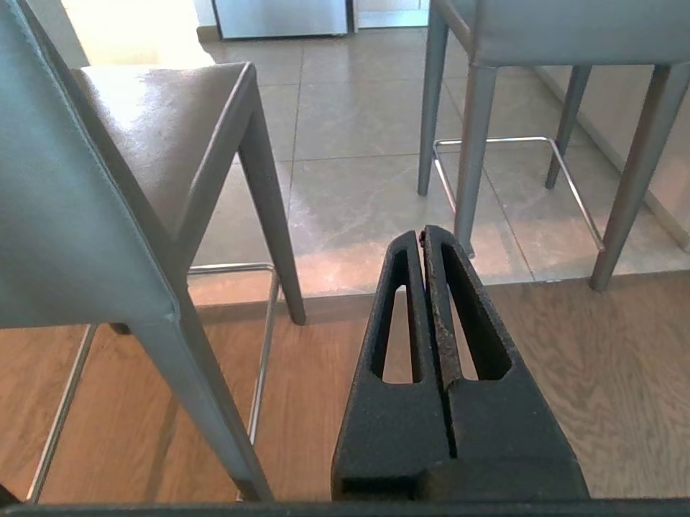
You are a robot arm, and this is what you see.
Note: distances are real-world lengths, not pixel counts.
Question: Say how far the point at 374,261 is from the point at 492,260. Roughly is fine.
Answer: About 31 cm

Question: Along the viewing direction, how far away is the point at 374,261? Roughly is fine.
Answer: About 121 cm

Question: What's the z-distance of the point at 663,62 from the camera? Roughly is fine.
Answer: About 71 cm

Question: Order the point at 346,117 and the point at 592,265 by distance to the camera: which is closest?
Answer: The point at 592,265

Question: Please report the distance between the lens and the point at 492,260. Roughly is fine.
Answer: About 118 cm

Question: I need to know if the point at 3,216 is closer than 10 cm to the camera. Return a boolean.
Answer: False

